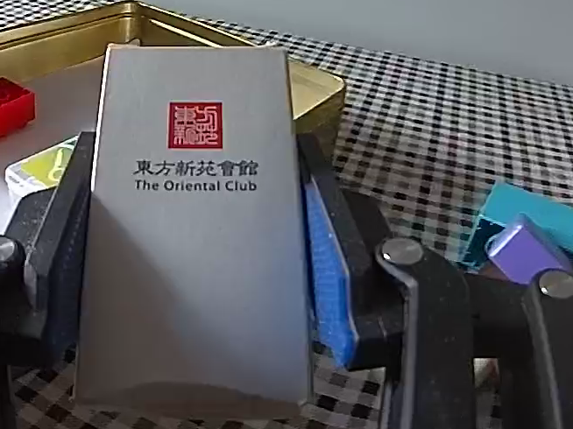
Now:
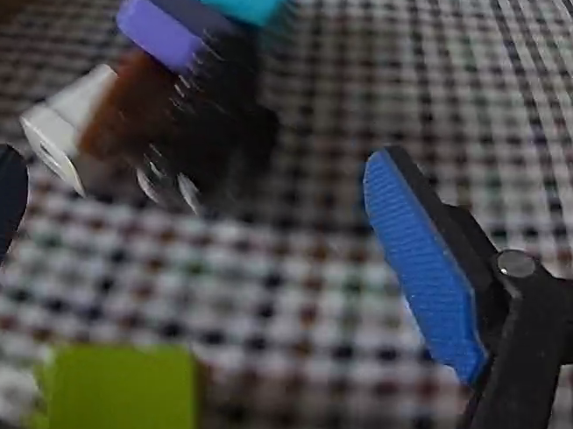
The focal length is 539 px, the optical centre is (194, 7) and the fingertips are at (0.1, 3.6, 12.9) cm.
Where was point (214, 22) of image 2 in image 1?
[557, 251]
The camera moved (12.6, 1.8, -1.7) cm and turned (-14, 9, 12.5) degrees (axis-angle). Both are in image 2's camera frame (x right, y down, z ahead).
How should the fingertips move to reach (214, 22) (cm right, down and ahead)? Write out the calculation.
Same point in image 1: (557, 251)
Lens distortion: too large to triangulate
Depth by eye ≈ 21.1 cm
Right of the camera = (x - centre x) * depth / focal length = (214 - 194) * 21.1 / 539 = 0.8 cm
Down from the camera = (y - centre y) * depth / focal length = (22 - 7) * 21.1 / 539 = 0.6 cm
From the fingertips = (right, down, depth) - fingertips = (0.8, 0.6, 21.1) - (0.1, 3.6, 12.9) = (0.7, -3.0, 8.2) cm
Between the fingers? no
